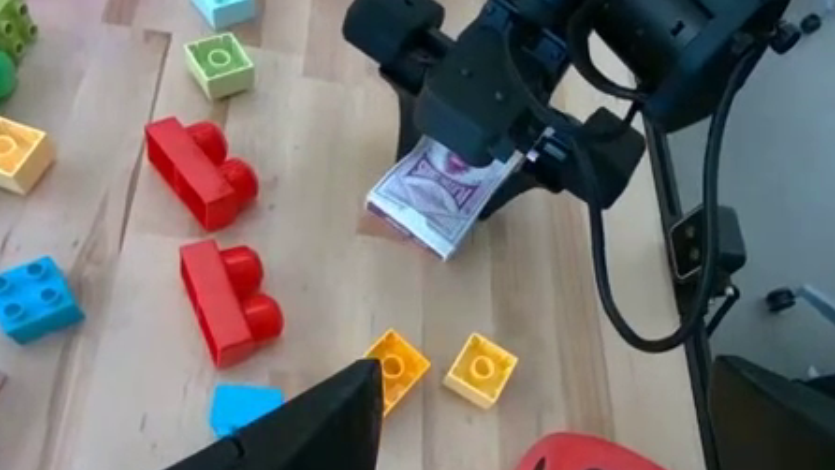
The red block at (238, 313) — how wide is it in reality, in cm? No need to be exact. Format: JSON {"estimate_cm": 4}
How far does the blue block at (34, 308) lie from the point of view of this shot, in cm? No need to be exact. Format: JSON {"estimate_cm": 30}
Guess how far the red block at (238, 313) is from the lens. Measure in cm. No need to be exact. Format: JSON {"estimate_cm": 32}
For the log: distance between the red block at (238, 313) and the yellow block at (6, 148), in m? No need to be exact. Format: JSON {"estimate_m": 0.16}
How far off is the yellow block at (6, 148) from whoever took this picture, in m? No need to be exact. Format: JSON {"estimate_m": 0.33}
